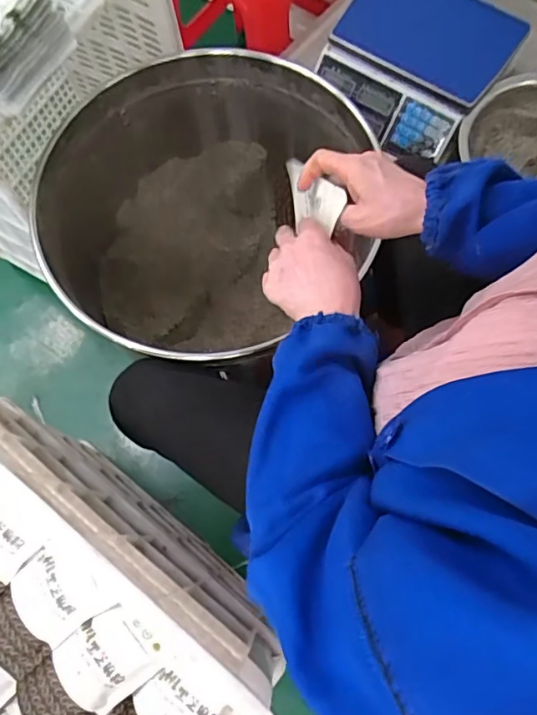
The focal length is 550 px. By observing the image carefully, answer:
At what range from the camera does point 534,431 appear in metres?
0.203

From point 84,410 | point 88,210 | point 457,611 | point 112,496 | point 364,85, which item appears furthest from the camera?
point 84,410

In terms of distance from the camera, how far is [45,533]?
666 millimetres

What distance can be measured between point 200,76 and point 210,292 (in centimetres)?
41.5

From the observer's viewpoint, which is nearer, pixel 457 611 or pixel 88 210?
pixel 457 611

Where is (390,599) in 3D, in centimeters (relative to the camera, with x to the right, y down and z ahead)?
(4.6, 9.1, 19.7)

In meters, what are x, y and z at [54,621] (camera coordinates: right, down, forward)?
(-0.258, 0.318, 0.637)

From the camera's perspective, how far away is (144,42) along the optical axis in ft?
3.554

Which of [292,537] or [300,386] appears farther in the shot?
[300,386]

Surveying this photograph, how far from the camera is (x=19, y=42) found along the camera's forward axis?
0.703m

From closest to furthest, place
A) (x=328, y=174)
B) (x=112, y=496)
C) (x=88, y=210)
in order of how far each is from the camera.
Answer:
(x=328, y=174) → (x=112, y=496) → (x=88, y=210)

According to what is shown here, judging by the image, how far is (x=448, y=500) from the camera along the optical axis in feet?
0.692

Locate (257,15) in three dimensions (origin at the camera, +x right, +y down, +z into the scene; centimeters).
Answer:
(-2.3, -72.4, 121.8)

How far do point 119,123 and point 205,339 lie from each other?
43.5 cm

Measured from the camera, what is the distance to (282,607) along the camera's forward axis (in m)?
0.316

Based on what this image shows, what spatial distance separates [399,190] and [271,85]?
19.96 inches

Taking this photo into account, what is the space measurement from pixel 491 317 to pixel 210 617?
0.453 m

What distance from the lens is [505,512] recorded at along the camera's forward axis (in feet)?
0.614

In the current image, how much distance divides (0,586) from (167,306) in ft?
2.057

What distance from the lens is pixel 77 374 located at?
1.269m

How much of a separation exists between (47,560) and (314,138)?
0.820 metres

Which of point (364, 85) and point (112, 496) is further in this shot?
point (364, 85)

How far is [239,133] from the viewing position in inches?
42.85
